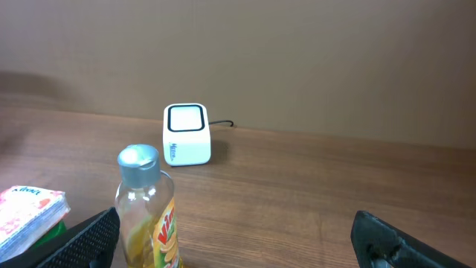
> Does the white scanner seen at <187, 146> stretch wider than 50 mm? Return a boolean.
true
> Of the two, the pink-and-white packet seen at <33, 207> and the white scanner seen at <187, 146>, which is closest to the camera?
the pink-and-white packet
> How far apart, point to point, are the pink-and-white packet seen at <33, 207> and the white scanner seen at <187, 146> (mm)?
265 mm
